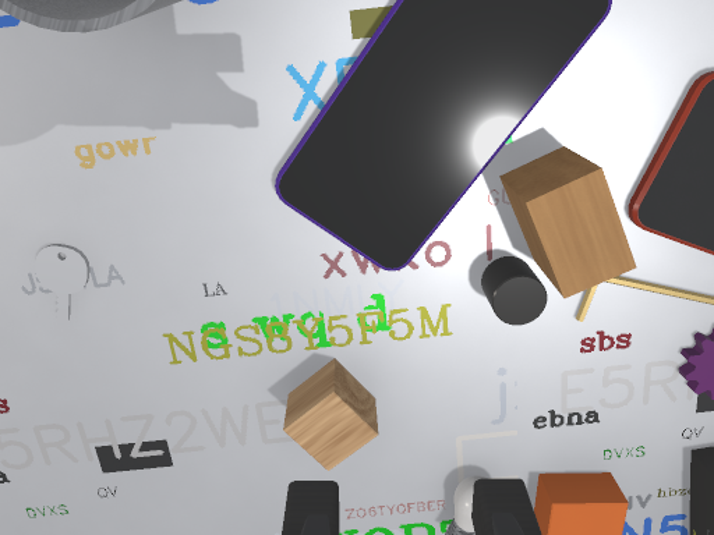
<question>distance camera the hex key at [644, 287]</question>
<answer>313 mm.</answer>
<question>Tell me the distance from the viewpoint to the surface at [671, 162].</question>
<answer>285 mm.</answer>
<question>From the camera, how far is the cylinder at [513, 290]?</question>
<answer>288 mm.</answer>
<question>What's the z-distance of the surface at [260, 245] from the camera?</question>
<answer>305 mm.</answer>
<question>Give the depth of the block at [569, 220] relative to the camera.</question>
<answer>255 mm.</answer>
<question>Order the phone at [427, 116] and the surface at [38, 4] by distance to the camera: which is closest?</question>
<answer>The surface at [38, 4].</answer>
